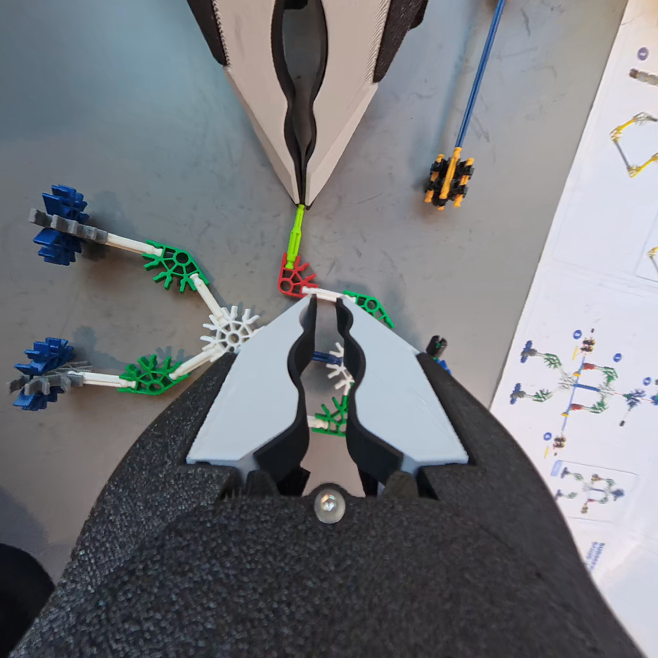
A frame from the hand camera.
[request] If I'm looking through this camera, how far away is pixel column 208, row 337 in centimeters?
[reply] 16.8 cm
[request] For the log: distance between pixel column 382, row 343 and pixel column 208, row 337 in centimeters?
[reply] 11.4 cm
[request] Looking at this photo, what's the depth of pixel column 146, row 16 in centimeters?
[reply] 14.2 cm
[request] I'm trying to tell which is farther from the camera, pixel column 382, row 343 or pixel column 508, row 26.
[reply] Pixel column 508, row 26
[request] Depth to pixel column 479, row 198, please. Give it in centimeters.
[reply] 17.2 cm
[request] Let me check the distance from pixel column 466, row 197 to pixel column 479, row 198. Give it in centimeters.
[reply] 0.8 cm
